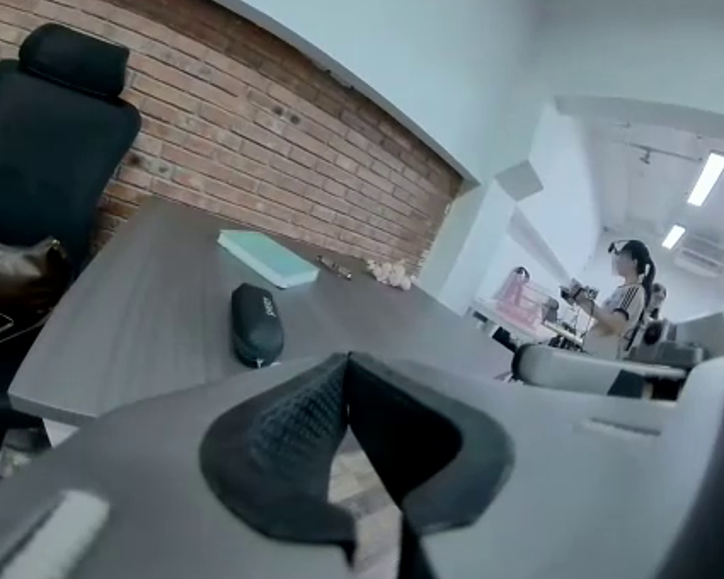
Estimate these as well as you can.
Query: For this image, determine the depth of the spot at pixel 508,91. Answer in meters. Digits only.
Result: 1.136
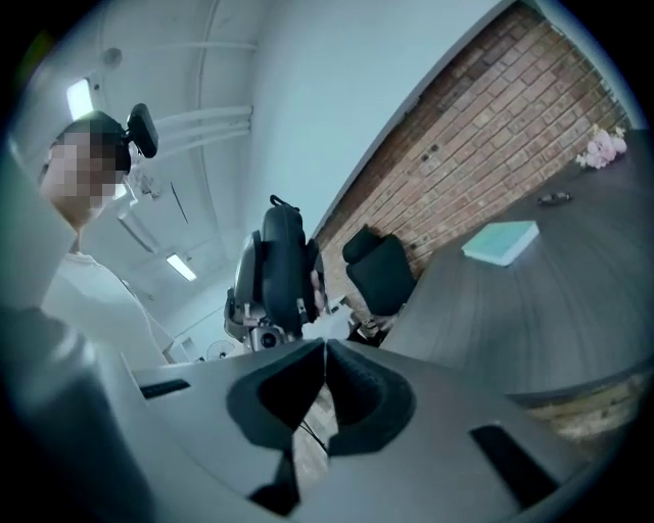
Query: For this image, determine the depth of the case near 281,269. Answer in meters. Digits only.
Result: 0.146
